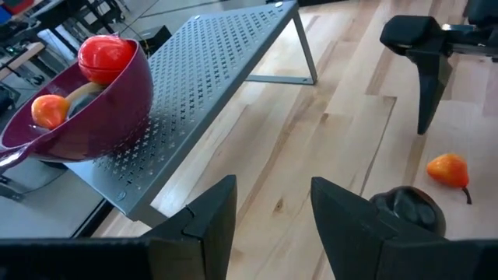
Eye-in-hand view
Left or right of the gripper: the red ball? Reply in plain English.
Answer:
My answer: left.
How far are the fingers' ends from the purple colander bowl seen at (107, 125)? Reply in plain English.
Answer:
16.7 cm away.
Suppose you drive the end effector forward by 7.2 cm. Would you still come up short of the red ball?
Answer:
Yes.
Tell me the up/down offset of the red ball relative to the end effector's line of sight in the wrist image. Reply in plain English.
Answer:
5.4 cm up.
